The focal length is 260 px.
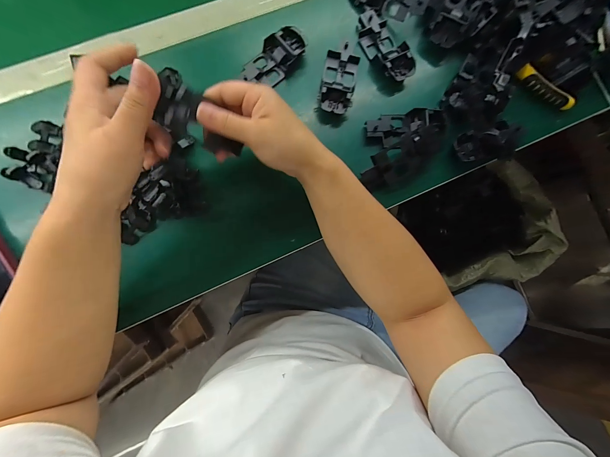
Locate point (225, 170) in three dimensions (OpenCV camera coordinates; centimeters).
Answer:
(-9.5, -7.0, 31.6)

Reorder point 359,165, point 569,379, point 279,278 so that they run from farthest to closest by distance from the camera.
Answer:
point 569,379
point 279,278
point 359,165

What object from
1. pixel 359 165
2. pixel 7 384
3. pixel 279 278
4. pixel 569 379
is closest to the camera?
pixel 7 384

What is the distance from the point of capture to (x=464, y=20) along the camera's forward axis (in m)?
0.327

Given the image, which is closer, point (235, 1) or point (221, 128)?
point (221, 128)

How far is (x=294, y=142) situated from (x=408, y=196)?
16.8 centimetres

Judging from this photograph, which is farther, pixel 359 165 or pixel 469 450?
pixel 359 165

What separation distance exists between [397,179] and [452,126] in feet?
0.317

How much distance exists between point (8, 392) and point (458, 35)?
58.1 centimetres

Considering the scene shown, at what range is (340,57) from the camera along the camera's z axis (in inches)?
12.99

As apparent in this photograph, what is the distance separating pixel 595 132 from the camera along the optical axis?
0.599 m

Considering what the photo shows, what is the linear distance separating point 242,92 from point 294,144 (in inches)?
2.61

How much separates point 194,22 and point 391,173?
31.4cm

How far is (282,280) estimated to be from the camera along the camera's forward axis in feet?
1.631

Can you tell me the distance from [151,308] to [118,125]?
0.204 metres

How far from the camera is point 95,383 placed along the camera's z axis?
25.9cm

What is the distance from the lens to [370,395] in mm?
246

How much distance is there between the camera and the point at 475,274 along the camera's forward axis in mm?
568

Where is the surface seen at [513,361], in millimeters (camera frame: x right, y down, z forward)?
(953, 607, 1199)

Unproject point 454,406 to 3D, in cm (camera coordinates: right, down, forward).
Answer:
(12.0, 14.3, 21.1)

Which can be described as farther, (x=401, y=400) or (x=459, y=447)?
(x=401, y=400)

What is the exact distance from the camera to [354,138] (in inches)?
13.27

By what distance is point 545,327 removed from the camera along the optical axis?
0.921m
